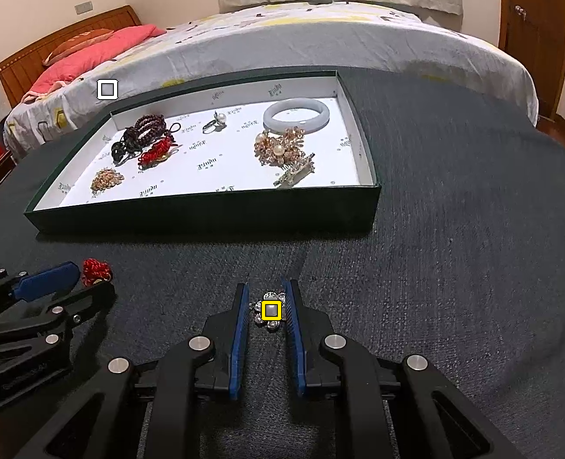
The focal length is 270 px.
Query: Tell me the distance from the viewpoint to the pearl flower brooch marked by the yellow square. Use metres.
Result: 0.131 meters
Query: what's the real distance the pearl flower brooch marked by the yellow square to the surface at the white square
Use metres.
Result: 0.796 meters
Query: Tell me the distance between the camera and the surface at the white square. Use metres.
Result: 0.569 meters
